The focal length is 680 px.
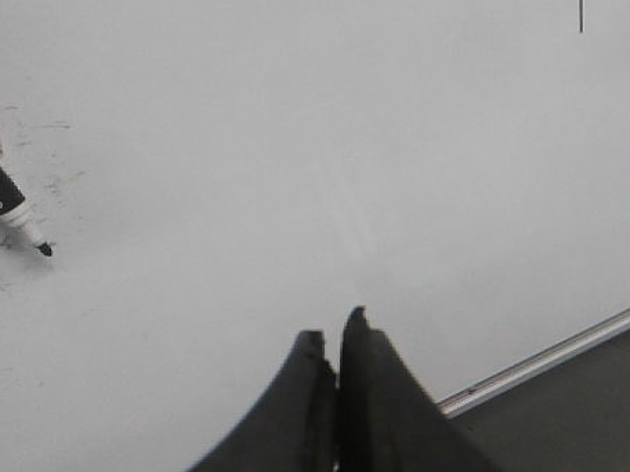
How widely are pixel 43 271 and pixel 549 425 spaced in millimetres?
1046

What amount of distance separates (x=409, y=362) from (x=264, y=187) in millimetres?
169

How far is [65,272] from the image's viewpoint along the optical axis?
37.0 centimetres

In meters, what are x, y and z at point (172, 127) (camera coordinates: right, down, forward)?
(-0.076, -0.058, 0.364)

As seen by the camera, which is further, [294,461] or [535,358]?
[535,358]

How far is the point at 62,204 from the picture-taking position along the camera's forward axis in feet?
1.18

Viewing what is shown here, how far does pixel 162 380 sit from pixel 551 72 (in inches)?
12.21

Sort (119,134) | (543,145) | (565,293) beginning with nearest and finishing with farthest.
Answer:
(119,134)
(543,145)
(565,293)

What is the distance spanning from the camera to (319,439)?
0.305 feet

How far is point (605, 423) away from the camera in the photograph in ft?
3.91

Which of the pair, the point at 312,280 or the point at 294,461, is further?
the point at 312,280

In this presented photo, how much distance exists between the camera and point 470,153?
1.412ft

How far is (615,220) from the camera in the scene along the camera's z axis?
0.49 meters

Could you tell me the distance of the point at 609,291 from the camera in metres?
0.51

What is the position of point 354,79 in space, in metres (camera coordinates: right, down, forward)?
(0.023, -0.091, 0.389)

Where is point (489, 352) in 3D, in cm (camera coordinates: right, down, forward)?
(12.8, 8.5, 49.1)

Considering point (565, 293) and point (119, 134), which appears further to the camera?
point (565, 293)

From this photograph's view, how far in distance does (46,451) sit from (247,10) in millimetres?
273

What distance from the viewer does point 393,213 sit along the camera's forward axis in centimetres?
42.7

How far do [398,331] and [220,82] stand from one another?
0.675ft

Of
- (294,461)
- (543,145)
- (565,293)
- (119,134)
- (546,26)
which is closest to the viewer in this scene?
(294,461)

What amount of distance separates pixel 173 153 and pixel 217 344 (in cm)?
12.1

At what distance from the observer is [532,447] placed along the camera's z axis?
3.849 feet
